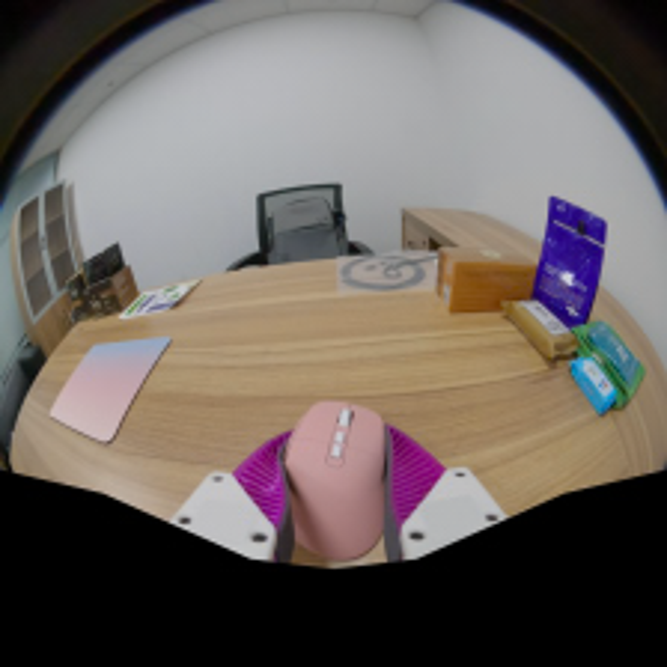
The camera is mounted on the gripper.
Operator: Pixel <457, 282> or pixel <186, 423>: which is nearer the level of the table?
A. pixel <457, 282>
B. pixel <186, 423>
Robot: B
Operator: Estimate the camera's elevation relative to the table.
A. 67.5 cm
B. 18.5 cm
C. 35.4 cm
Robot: B
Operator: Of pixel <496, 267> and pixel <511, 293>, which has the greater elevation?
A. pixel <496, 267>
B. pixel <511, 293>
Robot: A
